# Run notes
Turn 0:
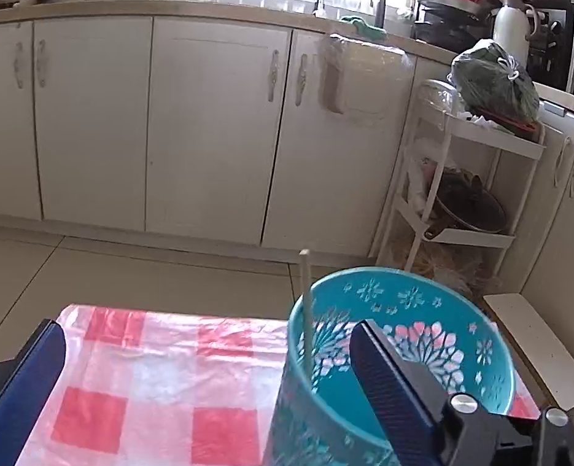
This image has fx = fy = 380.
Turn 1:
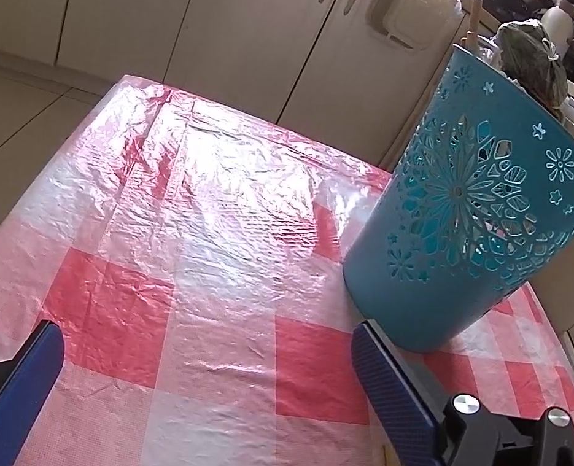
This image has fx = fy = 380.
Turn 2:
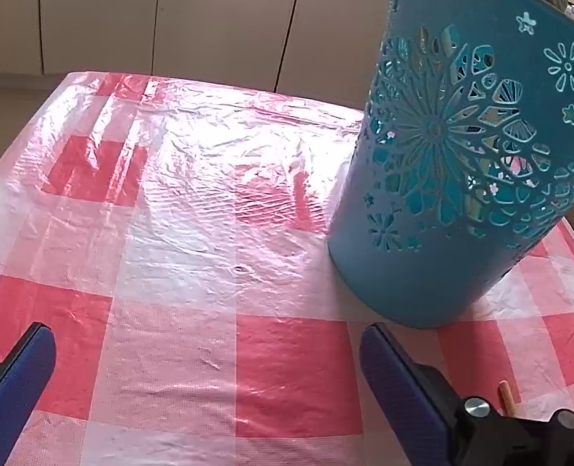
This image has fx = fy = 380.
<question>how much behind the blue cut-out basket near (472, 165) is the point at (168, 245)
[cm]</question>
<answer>5.8</answer>
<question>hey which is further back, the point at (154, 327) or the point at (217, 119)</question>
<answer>point at (217, 119)</answer>
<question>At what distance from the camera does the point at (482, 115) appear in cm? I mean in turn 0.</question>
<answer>82.0</answer>
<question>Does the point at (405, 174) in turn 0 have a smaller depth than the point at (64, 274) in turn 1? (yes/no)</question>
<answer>no</answer>
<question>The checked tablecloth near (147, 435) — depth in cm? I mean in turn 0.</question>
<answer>25.0</answer>
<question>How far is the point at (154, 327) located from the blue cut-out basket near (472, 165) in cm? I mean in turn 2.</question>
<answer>13.7</answer>
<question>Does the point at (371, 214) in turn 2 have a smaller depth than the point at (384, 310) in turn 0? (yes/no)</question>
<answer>yes</answer>
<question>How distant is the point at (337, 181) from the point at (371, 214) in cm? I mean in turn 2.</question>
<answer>9.3</answer>
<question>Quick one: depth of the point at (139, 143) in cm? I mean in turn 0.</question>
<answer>99.7</answer>
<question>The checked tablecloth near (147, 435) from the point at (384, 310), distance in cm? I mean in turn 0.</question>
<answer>19.9</answer>
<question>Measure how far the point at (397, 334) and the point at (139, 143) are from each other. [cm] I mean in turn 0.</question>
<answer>95.4</answer>
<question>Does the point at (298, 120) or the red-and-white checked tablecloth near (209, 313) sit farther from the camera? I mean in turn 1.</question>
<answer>point at (298, 120)</answer>
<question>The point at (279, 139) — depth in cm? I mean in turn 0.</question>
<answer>103.7</answer>
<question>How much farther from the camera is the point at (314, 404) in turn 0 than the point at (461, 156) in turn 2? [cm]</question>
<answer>2.4</answer>
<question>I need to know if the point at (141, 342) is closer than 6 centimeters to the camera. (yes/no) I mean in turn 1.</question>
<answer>no</answer>
